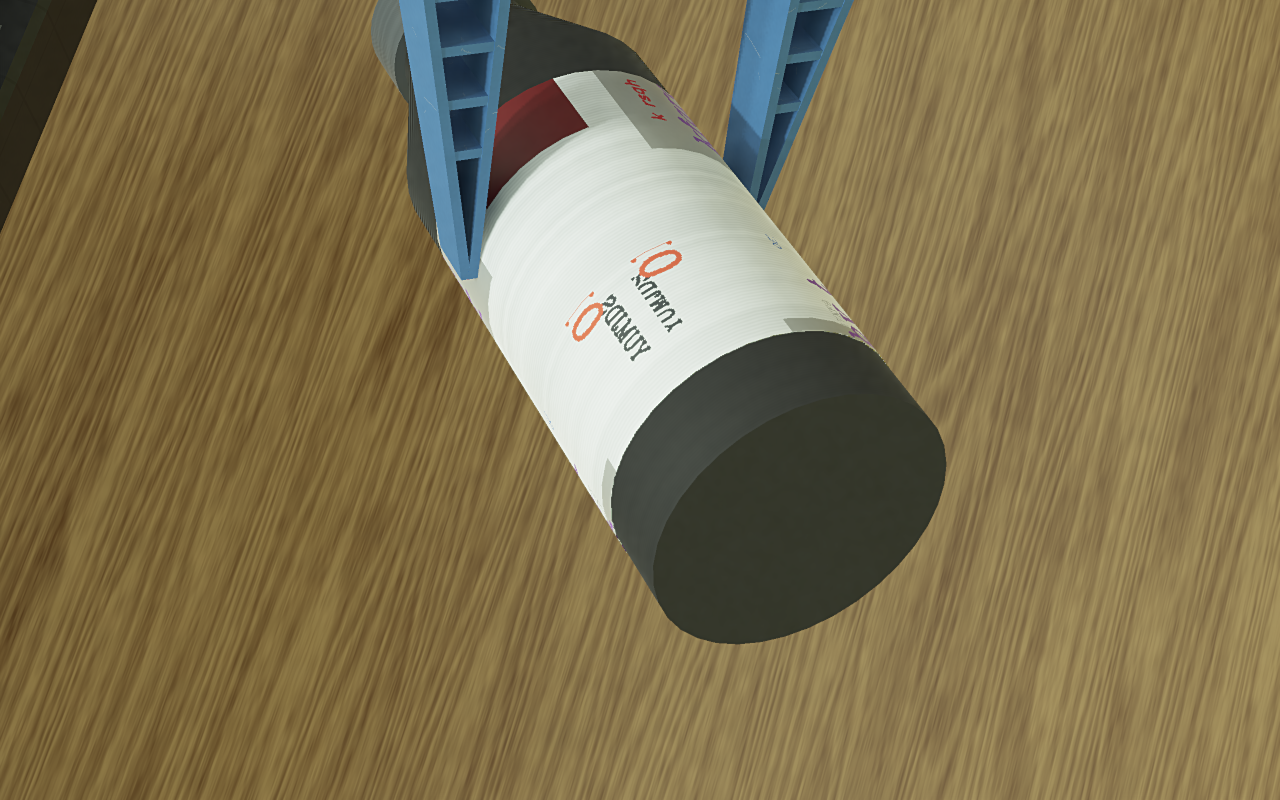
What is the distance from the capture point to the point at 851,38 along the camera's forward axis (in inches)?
60.64

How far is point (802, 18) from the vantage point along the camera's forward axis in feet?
1.24

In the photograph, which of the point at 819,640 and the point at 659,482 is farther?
the point at 819,640

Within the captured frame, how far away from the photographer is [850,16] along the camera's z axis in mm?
1545

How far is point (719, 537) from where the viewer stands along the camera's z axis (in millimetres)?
331

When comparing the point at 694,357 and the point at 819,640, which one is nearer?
the point at 694,357

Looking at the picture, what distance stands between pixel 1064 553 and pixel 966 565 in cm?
6.3

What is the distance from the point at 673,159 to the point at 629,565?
3.514ft

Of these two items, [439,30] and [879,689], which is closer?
[439,30]

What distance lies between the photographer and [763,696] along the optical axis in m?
1.40

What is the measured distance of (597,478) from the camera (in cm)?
34.2

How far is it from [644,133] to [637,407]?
0.186 ft

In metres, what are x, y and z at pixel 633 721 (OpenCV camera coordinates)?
(-0.004, 0.197, 1.396)

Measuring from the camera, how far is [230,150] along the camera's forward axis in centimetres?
149.8

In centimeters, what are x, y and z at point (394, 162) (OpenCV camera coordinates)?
(-16.1, -15.6, 150.0)

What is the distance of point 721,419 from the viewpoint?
0.32m

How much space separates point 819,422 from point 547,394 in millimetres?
50

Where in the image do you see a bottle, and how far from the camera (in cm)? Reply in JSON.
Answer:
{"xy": [681, 344], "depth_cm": 33.3}
